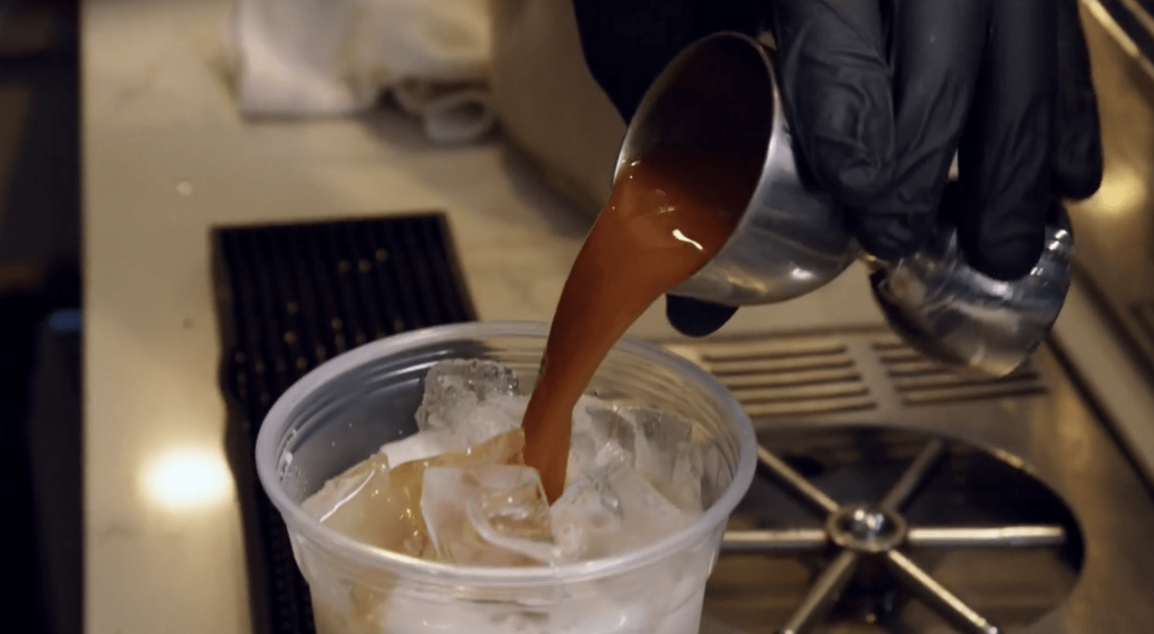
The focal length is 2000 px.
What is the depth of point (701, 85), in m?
0.43
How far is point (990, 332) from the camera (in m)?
0.43
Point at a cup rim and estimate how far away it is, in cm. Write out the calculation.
Pixel: (490, 574)
Edges: (255, 456), (750, 477)
Apparent span = √((750 - 255)² + (477 - 456)²) = 495 px
True span ≈ 9.7 cm
Depth = focal length · true span / apparent span = 2000 · 9.7 / 495 = 39.2 cm
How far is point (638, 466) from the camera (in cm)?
44.4
